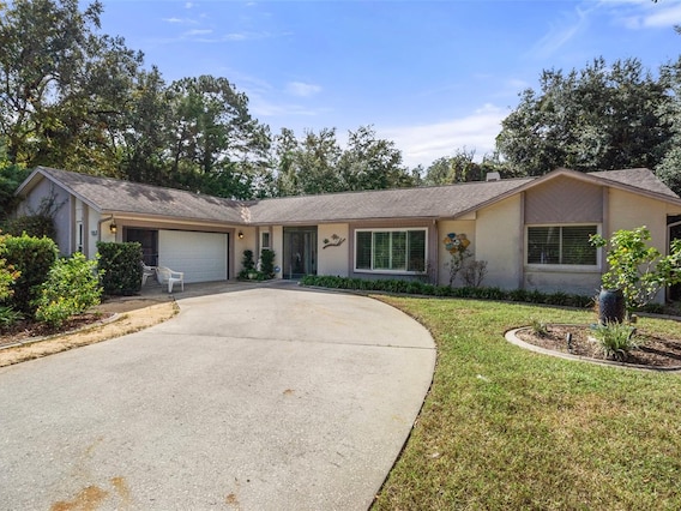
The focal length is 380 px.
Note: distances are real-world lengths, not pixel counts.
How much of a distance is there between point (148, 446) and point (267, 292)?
9915 mm

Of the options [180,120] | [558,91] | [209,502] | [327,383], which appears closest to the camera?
[209,502]

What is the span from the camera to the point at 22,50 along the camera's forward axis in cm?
1847

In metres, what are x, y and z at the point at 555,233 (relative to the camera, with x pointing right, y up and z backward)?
(6.52, 0.67, -11.72)

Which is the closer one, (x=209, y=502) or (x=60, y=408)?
(x=209, y=502)

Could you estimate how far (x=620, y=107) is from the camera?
67.4ft

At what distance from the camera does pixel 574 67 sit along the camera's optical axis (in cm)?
2258

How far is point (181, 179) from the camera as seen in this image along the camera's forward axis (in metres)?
28.1

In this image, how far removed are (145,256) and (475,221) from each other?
40.8 ft

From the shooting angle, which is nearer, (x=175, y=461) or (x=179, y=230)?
(x=175, y=461)

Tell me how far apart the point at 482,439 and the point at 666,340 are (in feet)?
17.6

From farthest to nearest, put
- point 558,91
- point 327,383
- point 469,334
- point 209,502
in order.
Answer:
point 558,91 > point 469,334 > point 327,383 > point 209,502

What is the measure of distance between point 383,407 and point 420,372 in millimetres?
1247

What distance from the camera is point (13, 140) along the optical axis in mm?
20422

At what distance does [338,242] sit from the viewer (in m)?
15.8

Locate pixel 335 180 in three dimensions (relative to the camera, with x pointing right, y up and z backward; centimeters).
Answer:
(-44, 595, -3039)

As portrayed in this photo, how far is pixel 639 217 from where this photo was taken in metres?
10.5

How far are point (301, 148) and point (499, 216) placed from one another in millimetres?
23642

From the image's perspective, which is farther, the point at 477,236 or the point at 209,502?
the point at 477,236

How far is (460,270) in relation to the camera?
1328cm

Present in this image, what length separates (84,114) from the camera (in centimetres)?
2136

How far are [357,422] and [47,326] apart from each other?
6794mm

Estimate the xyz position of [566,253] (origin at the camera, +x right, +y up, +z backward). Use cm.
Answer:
(676, 6, -1158)
